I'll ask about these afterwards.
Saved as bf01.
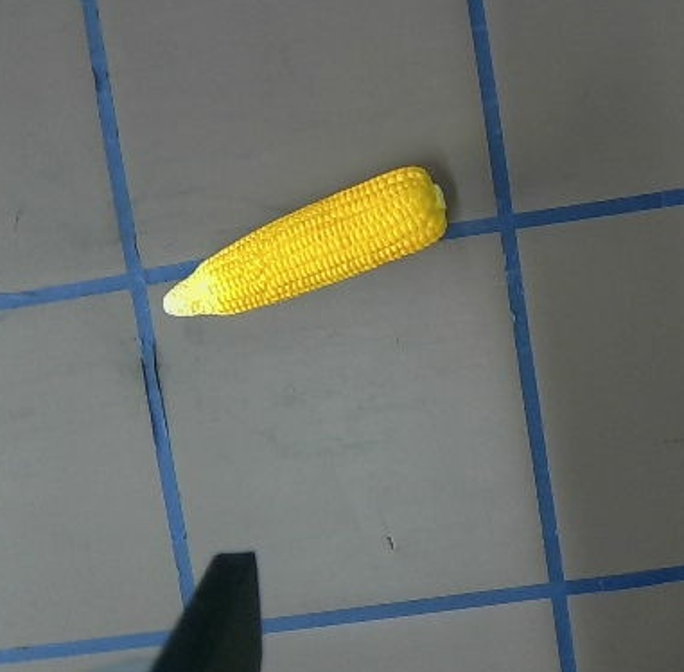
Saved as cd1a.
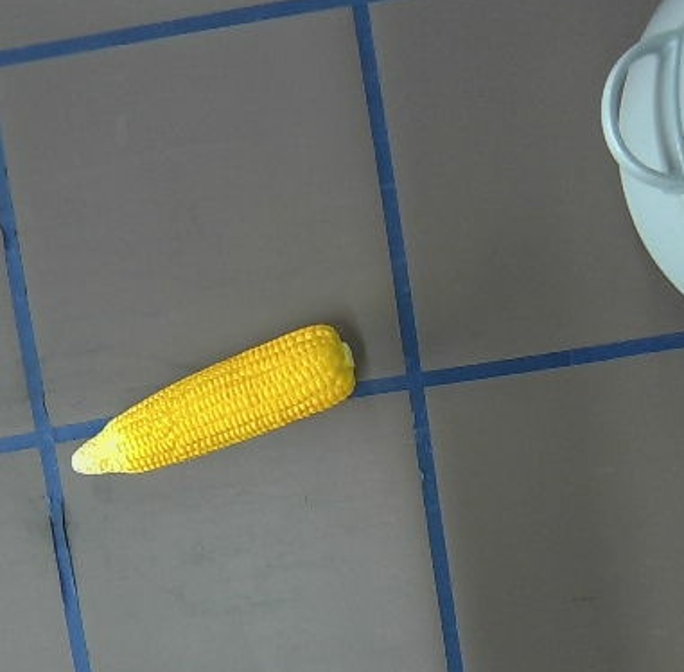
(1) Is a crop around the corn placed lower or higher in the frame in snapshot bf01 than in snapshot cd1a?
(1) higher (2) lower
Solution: 1
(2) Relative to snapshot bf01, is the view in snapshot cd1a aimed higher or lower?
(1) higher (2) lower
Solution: 1
